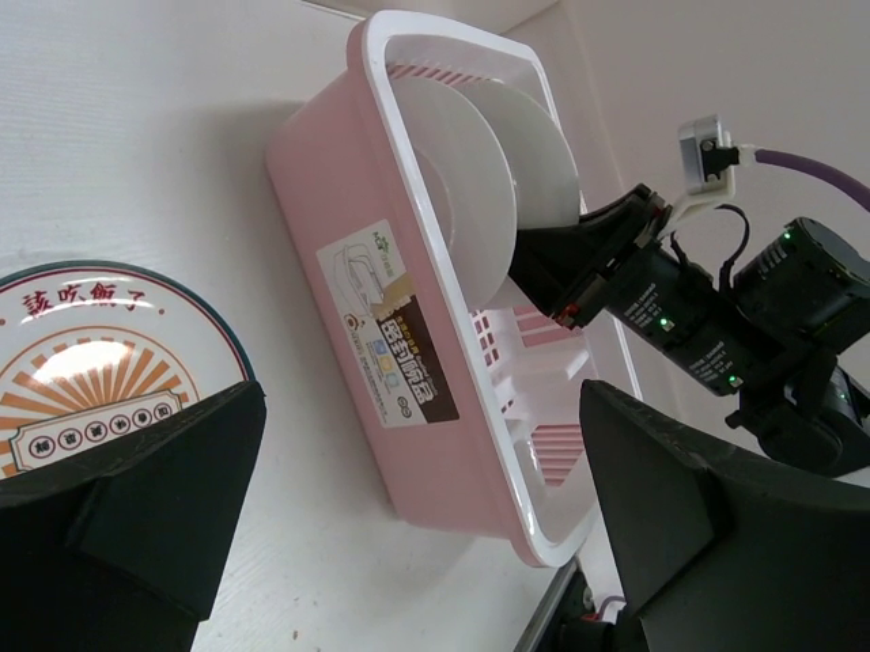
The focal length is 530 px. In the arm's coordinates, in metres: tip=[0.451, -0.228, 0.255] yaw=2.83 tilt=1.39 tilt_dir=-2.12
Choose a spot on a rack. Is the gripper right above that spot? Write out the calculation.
Rack: pixel (340, 205)
Spot straight below the gripper: (86, 465)
Gap right in the picture ≈ 0.097 m
Gap up in the picture ≈ 0.186 m
Picture right, in the arm's axes = (cos(yaw), sin(yaw)) = (cos(2.83), sin(2.83)) = (-0.952, 0.307)
Picture up, in the arm's axes = (-sin(yaw), cos(yaw)) = (-0.307, -0.952)
Move = gap right · picture right + gap up · picture up = 0.097 · (-0.952, 0.307) + 0.186 · (-0.307, -0.952) = (-0.149, -0.147) m
New position = tip + move = (0.451, -0.228) + (-0.149, -0.147) = (0.302, -0.375) m
Distance to move = √((-0.149)² + (-0.147)²) = 0.209 m
Lined up (within 0.02 m)? 0.209 ≥ 0.02, so no
